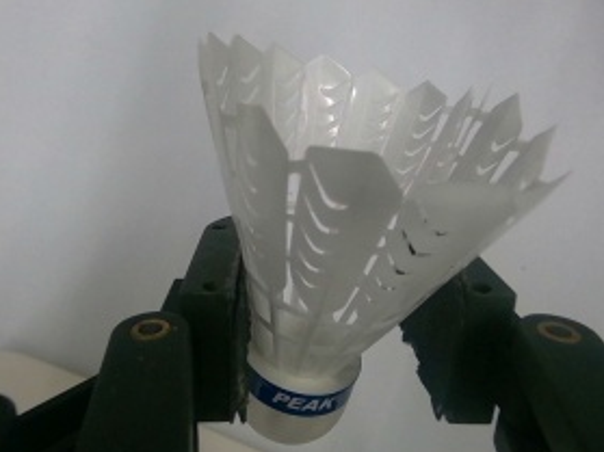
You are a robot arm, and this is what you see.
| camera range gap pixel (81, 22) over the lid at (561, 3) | not visible |
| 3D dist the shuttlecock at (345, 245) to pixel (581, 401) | 3 centimetres |
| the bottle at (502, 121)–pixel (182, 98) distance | not visible |
